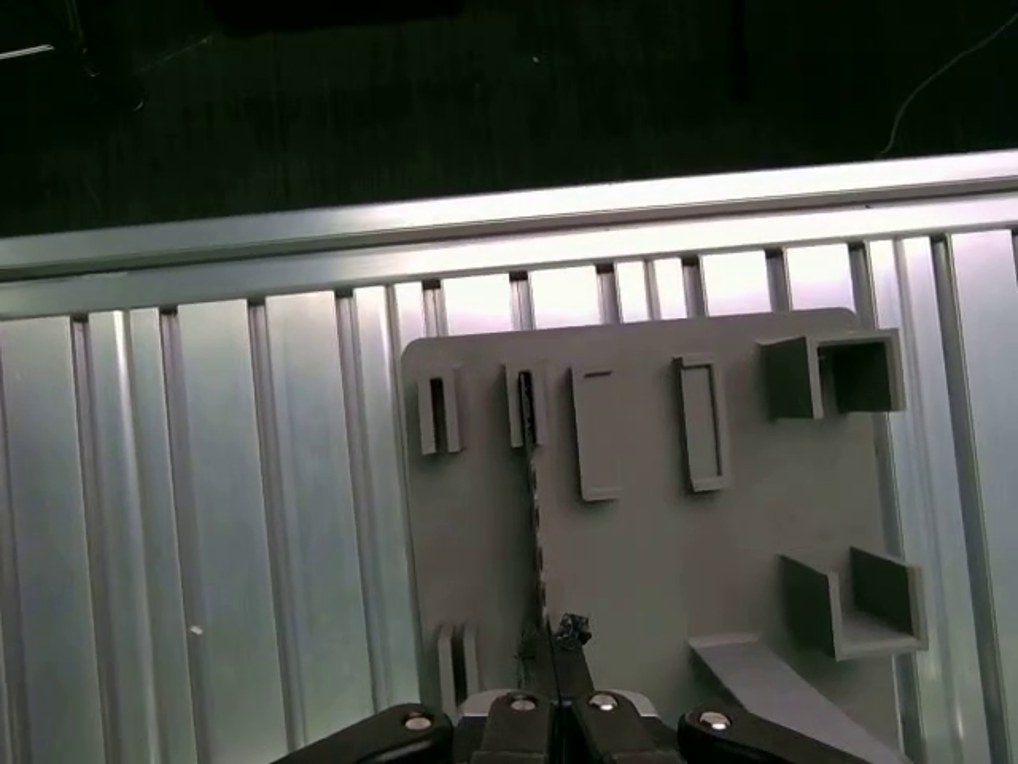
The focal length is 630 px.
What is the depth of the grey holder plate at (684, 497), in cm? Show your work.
True size ≈ 20.9 cm
Edge pixels: (414, 556), (880, 523)
Size in pixels = √((880 − 414)² + (556 − 523)²) = 467 px
Distance from the camera = focal length × true size ÷ size in pixels = 630 × 20.9 ÷ 467 = 28.2 cm
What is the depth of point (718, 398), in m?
0.27
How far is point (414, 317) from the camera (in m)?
0.28
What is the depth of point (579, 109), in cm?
111.9
